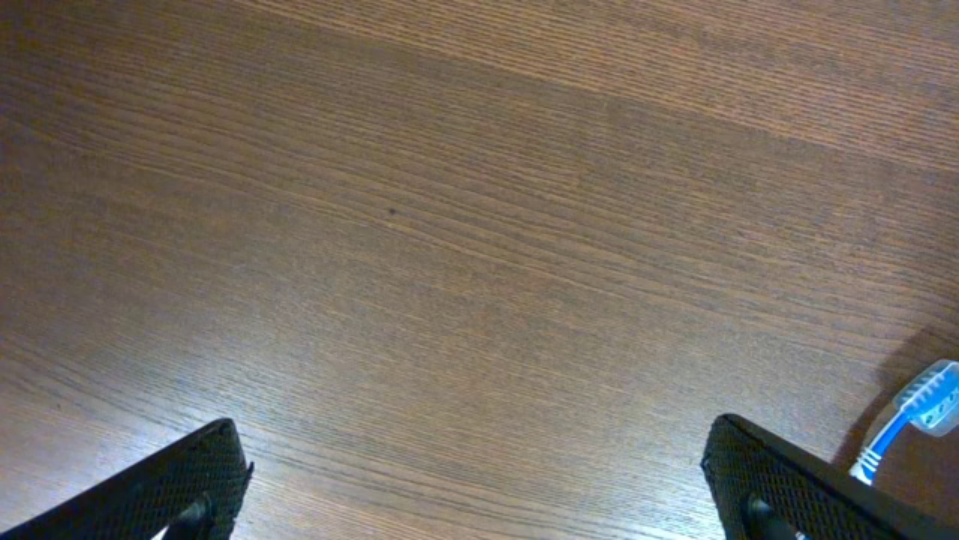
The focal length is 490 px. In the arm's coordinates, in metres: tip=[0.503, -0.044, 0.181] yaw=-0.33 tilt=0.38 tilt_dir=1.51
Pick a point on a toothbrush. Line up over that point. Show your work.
Toothbrush: pixel (926, 399)
Going straight down, the gripper lands at: (514, 300)
Offset right in the picture ≈ 0.215 m
Offset up in the picture ≈ -0.046 m
Picture right, in the arm's axes = (cos(yaw), sin(yaw)) = (cos(-0.33), sin(-0.33)) = (0.946, -0.324)
Picture up, in the arm's axes = (-sin(yaw), cos(yaw)) = (0.324, 0.946)
Move = offset right * picture right + offset up * picture up = 0.215 * (0.946, -0.324) + (-0.046) * (0.324, 0.946) = (0.188, -0.113) m
Goal = tip + move = (0.503, -0.044) + (0.188, -0.113) = (0.691, -0.157) m
Distance to move = sqrt(0.188^2 + (-0.113)^2) = 0.219 m
Already lined up (within 0.02 m)? 0.219 >= 0.02, so no
